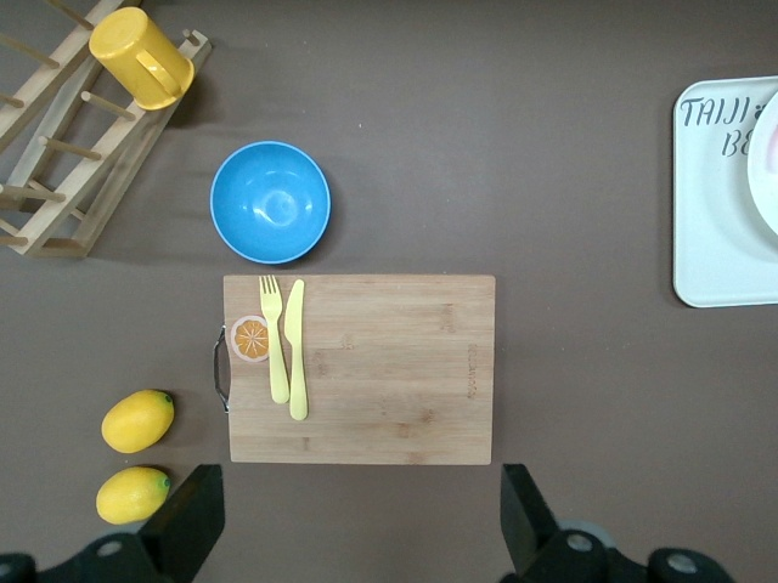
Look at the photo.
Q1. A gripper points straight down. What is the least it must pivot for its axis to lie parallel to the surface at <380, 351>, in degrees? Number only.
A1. 89

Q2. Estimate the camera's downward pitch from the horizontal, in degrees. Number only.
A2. 85

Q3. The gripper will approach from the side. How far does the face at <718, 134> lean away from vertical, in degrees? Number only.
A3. 89

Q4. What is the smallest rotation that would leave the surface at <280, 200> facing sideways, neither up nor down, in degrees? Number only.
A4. 85

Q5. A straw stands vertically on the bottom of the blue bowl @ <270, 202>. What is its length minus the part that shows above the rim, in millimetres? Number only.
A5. 37

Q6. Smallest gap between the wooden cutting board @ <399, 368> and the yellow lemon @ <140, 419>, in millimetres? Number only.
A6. 63

